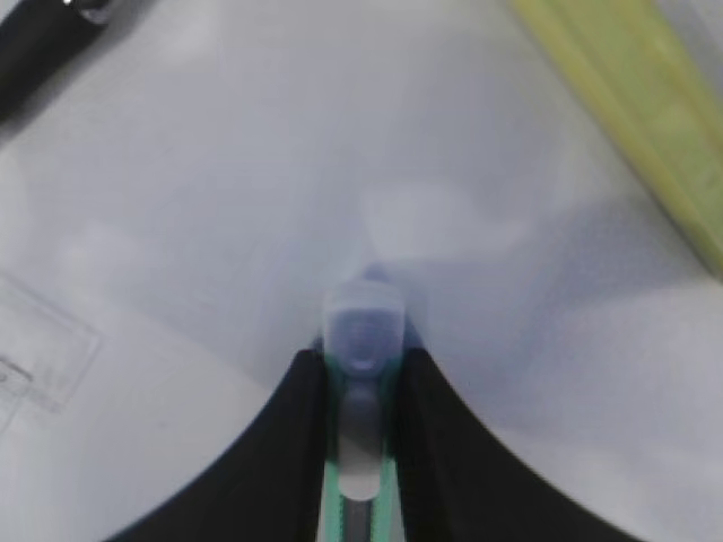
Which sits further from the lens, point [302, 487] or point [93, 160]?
point [93, 160]

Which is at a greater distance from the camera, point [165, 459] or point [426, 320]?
point [165, 459]

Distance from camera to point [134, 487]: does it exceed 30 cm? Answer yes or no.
No.

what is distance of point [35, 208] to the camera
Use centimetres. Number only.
11.5

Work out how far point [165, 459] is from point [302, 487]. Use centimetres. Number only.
8.4

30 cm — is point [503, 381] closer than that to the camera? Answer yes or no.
Yes.

